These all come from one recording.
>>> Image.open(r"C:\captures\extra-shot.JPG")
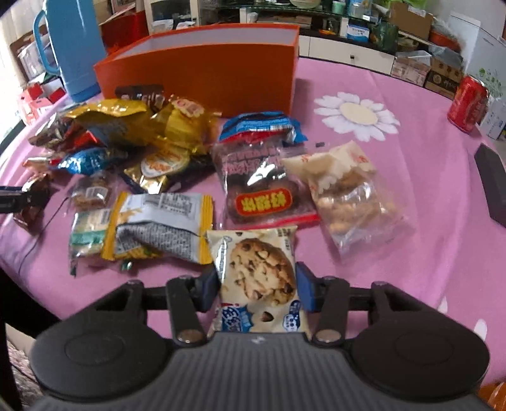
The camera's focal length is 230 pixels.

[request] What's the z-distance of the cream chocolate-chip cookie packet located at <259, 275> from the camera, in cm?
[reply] 12.0
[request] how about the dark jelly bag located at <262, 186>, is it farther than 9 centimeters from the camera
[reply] yes
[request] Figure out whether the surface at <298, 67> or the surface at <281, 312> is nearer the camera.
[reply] surface at <281, 312>
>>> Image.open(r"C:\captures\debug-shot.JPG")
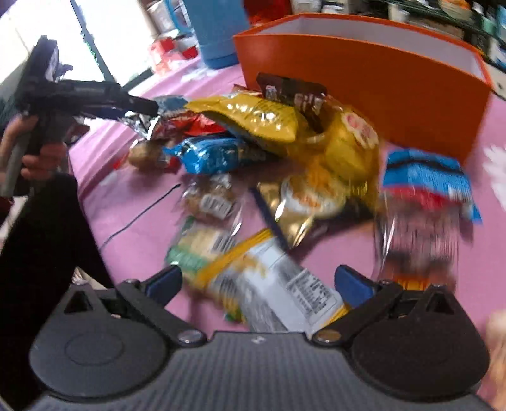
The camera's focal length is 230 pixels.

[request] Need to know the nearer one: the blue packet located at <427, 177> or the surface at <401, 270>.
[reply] surface at <401, 270>
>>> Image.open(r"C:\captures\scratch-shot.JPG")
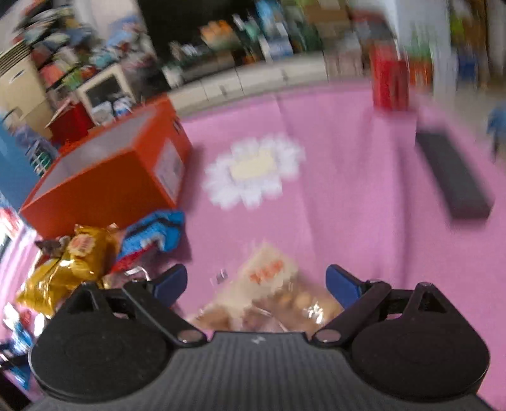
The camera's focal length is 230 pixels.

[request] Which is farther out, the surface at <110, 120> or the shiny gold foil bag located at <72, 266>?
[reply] surface at <110, 120>
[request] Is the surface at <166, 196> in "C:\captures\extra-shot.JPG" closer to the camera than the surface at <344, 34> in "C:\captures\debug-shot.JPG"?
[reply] yes
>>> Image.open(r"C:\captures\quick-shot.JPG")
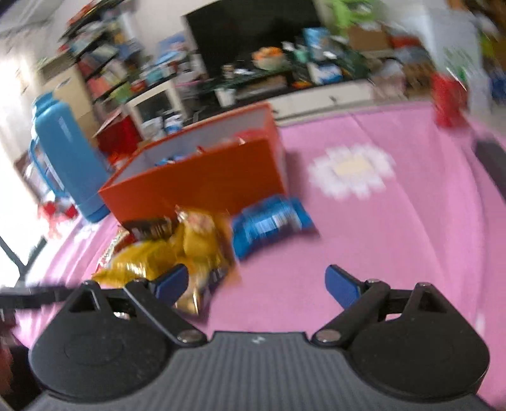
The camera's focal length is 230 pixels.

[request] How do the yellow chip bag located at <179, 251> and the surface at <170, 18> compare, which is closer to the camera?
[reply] yellow chip bag located at <179, 251>
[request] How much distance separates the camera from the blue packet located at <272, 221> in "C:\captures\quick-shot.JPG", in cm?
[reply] 24.8
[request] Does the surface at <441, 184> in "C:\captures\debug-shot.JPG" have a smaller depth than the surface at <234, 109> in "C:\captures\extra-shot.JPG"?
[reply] yes
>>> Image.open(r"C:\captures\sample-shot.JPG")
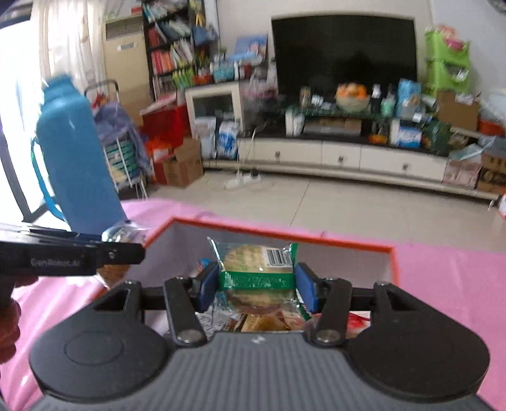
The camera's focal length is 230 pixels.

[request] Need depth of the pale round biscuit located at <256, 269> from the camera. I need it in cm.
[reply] 12.3
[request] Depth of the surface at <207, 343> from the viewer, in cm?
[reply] 5.4
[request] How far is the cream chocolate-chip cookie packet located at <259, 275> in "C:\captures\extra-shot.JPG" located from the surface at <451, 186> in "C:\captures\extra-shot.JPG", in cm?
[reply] 26.4
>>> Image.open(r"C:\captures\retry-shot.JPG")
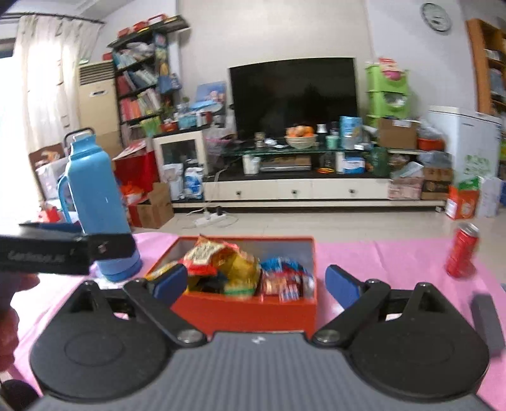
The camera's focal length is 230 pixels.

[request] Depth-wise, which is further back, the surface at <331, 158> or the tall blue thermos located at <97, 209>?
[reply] surface at <331, 158>
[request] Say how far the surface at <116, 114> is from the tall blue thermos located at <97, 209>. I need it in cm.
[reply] 213.3
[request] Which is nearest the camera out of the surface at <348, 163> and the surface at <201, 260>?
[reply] surface at <201, 260>
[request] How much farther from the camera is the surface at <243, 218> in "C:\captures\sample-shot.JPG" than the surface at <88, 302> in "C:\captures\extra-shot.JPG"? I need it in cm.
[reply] 106.8
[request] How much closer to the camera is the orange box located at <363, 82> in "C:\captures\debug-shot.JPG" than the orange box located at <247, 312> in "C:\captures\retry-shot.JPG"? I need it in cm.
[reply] 12.5
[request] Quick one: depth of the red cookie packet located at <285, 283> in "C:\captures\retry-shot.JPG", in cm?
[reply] 35.7
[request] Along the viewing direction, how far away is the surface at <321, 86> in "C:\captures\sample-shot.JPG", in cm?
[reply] 139.2
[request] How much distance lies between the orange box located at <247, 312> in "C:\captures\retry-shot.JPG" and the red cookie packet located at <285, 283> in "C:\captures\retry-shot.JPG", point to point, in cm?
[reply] 8.4
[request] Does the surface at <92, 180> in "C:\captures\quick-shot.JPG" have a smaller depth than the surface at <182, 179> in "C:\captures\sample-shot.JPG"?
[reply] yes
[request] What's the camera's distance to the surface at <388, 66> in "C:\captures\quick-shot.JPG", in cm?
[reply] 120.6
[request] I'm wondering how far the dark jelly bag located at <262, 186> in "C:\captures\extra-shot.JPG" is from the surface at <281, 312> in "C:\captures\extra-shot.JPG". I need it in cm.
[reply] 10.4
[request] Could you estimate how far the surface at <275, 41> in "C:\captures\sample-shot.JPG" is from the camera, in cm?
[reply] 135.2
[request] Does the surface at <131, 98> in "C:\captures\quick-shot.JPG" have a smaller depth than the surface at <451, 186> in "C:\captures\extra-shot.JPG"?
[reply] no
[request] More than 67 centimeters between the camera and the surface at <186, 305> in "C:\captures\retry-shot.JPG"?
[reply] no
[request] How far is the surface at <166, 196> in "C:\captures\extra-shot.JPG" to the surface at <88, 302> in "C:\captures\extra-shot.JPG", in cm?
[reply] 11.3
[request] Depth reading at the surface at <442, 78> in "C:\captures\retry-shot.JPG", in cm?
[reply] 147.1
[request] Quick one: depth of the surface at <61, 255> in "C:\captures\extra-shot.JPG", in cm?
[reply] 16.7
